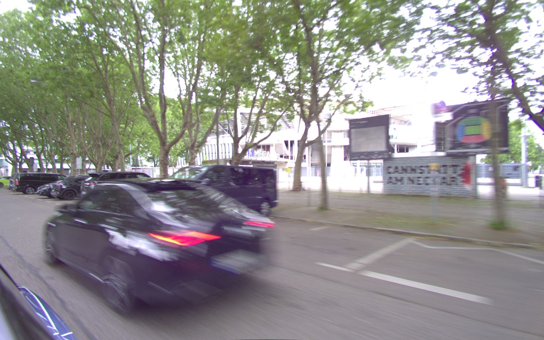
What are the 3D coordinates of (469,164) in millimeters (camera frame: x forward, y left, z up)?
(15743, -11220, 263)

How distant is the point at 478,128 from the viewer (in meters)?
15.0

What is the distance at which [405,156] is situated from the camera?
58.7ft

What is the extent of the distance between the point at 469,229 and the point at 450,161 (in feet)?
33.0

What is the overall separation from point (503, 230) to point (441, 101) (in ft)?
12.9

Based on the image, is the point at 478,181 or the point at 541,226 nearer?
the point at 541,226

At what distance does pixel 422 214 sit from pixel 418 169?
27.0 ft

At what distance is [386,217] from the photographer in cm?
1028

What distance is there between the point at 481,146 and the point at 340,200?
774cm

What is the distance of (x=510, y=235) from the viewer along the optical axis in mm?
7281

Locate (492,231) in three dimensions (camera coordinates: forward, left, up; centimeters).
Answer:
(756, -600, -162)

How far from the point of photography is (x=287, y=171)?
41.6 meters

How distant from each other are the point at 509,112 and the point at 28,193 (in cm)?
3527

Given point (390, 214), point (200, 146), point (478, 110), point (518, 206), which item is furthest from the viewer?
point (200, 146)

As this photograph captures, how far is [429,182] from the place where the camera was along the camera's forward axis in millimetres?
17007

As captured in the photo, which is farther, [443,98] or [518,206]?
[518,206]

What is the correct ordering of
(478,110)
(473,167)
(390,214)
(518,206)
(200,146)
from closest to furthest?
(390,214)
(518,206)
(478,110)
(473,167)
(200,146)

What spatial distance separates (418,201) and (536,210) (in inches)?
171

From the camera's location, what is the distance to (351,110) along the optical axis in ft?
92.4

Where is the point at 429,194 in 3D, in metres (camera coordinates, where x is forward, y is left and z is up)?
(16.99, -9.72, -1.47)

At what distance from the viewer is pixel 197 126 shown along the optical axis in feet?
96.1

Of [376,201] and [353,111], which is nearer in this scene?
[376,201]

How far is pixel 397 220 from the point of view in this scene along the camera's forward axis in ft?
31.5
